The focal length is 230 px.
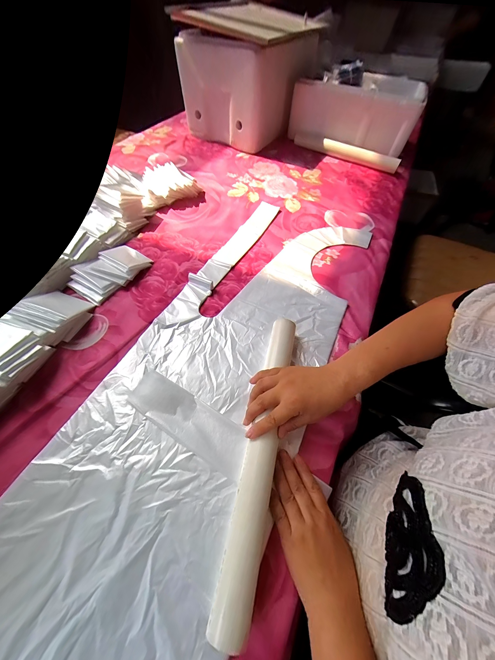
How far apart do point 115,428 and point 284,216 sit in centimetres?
58.6

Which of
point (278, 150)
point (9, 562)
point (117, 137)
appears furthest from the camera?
point (117, 137)

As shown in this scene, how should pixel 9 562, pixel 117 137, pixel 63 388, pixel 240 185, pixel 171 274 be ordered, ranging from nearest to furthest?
pixel 9 562 → pixel 63 388 → pixel 171 274 → pixel 240 185 → pixel 117 137

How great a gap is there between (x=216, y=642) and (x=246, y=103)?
102.9 centimetres

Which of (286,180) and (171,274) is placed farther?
(286,180)

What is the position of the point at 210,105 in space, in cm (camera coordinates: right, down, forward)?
(-11.2, -68.6, 69.3)

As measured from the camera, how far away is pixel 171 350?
0.382 metres

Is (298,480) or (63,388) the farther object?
(63,388)

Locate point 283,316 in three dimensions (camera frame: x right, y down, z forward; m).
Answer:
(0.068, -0.025, 0.427)

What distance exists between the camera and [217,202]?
0.611 m

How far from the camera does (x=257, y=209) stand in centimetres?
57.9

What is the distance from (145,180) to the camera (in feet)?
1.806

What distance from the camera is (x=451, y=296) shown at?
312 millimetres

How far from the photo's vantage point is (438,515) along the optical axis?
17.2cm

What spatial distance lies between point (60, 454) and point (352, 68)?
1.243m

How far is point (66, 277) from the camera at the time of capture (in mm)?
432

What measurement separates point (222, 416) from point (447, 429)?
0.266 metres

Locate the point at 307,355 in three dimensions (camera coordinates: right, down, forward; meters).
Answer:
(0.102, 0.044, 0.386)

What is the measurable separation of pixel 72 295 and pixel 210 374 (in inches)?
12.16

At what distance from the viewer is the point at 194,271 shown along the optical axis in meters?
0.481

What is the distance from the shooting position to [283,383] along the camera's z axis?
28.6 cm

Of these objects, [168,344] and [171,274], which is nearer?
[168,344]

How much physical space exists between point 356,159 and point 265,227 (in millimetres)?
461
